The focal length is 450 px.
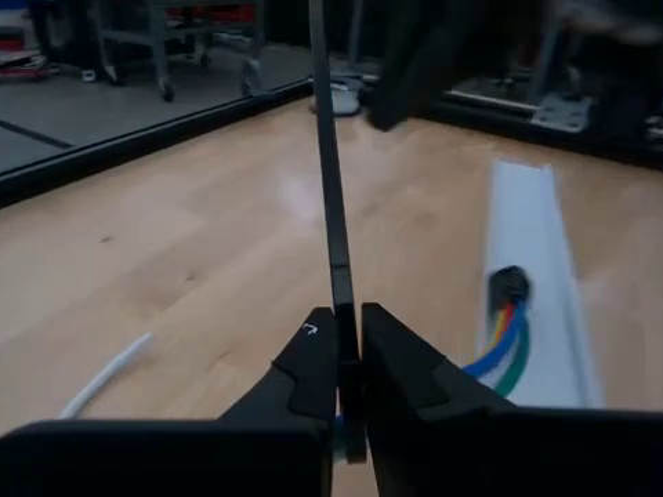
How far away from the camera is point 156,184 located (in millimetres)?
348

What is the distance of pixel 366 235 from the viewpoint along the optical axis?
1.022ft

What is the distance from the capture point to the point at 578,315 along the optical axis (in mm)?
259

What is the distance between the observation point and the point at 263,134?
0.470 m

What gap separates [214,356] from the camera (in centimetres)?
20.4

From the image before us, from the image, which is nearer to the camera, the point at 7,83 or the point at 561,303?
the point at 561,303

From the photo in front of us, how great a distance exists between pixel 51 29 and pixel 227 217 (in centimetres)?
391.0

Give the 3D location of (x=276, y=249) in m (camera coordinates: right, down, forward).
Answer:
(-0.035, 0.001, 0.285)

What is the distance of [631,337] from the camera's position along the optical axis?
0.248 meters

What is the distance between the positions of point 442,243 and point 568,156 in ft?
0.897

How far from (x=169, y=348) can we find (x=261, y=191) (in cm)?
17.9

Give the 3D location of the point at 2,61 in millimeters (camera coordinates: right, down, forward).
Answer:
(-2444, -1391, 3131)

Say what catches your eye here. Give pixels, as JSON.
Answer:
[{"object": "thin black ziptie", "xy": [330, 207]}]

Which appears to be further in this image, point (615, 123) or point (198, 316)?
point (615, 123)

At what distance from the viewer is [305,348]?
0.081 meters

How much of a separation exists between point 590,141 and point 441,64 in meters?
0.358

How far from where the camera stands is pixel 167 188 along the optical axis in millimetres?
343
